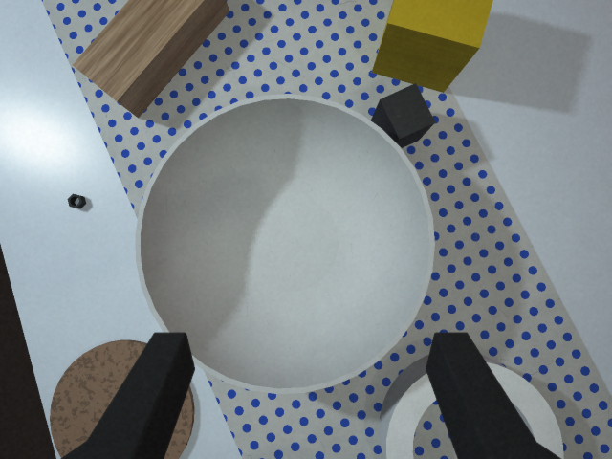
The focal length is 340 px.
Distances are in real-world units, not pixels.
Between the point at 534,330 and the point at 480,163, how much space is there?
0.403 feet

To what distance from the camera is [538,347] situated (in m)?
0.238

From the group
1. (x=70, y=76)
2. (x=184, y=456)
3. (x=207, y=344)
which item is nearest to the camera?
(x=207, y=344)

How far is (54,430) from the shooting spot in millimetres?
238

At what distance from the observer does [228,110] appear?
20.2 centimetres

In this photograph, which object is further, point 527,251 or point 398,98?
point 527,251

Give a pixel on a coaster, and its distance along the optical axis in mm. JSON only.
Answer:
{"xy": [96, 392], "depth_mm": 239}

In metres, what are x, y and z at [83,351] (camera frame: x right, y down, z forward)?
(-0.160, 0.088, 0.245)

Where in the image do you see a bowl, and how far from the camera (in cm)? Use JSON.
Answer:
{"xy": [285, 243], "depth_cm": 24.2}

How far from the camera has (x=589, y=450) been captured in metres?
0.232

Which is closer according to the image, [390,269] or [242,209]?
[390,269]

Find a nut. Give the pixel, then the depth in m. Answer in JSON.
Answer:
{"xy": [73, 201], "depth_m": 0.250}

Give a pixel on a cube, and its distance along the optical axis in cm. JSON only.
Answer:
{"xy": [430, 40], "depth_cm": 20.2}

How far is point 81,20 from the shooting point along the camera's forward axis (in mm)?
261

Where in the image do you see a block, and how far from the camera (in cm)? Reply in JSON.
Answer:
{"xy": [404, 116], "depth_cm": 21.5}

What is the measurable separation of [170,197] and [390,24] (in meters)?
0.168

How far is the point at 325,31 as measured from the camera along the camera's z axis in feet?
0.841

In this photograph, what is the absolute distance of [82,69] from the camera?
229 mm

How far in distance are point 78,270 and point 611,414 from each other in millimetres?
388

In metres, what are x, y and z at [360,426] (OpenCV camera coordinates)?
(0.038, 0.137, 0.237)

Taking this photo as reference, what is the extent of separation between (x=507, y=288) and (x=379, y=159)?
5.18 inches

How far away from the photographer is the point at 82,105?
10.12 inches
